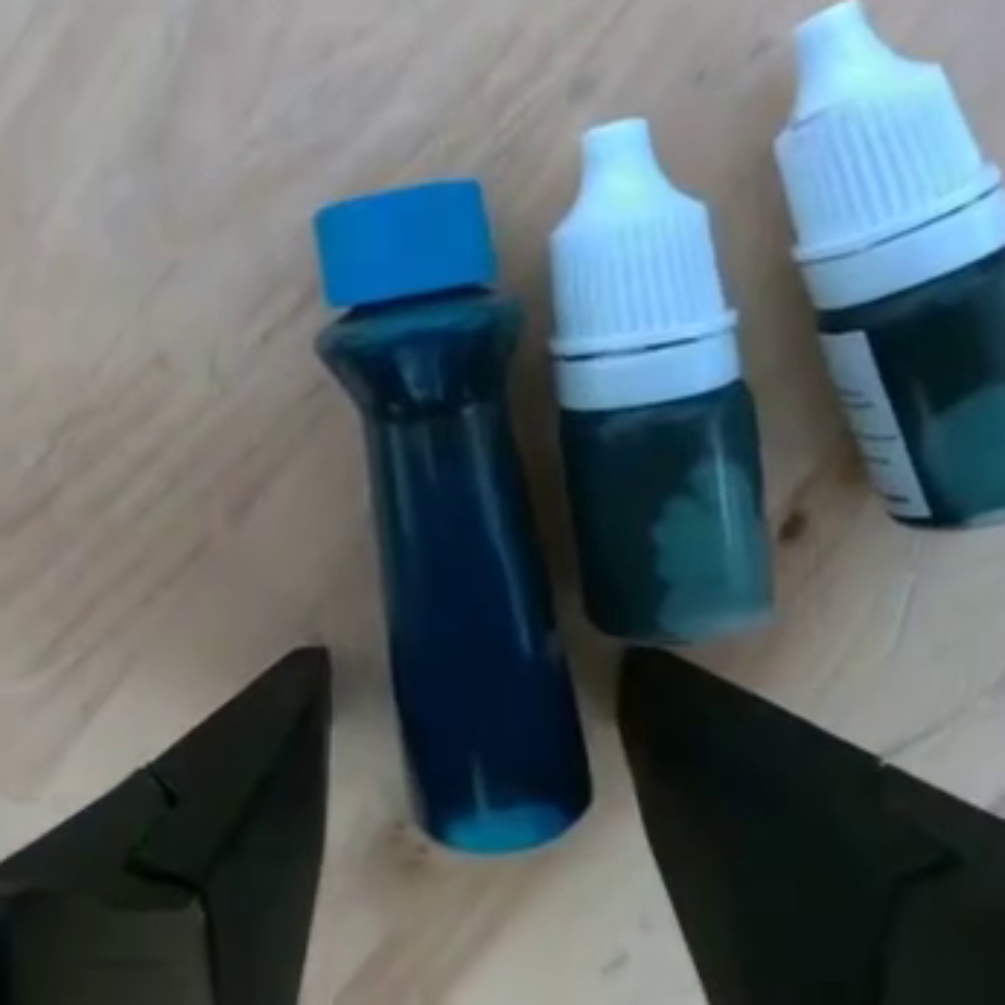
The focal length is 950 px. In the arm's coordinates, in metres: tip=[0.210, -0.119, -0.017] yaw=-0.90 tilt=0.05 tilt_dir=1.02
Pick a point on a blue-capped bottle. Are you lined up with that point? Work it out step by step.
Blue-capped bottle: pixel (450, 534)
Where the gripper would land: (473, 677)
Error right in the picture: about -0.004 m
Error up in the picture: about 0.022 m
Picture right, in the arm's axes = (cos(yaw), sin(yaw)) = (cos(-0.90), sin(-0.90)) = (0.622, -0.783)
Picture up, in the arm's axes = (-sin(yaw), cos(yaw)) = (0.783, 0.622)
Move = error right * picture right + error up * picture up = -0.004 * (0.622, -0.783) + 0.022 * (0.783, 0.622) = (0.015, 0.017) m
New position = tip + move = (0.210, -0.119) + (0.015, 0.017) = (0.225, -0.102) m
Distance to move = sqrt(0.015^2 + 0.017^2) = 0.023 m
Lined up (within 0.02 m)? 0.023 >= 0.02, so no
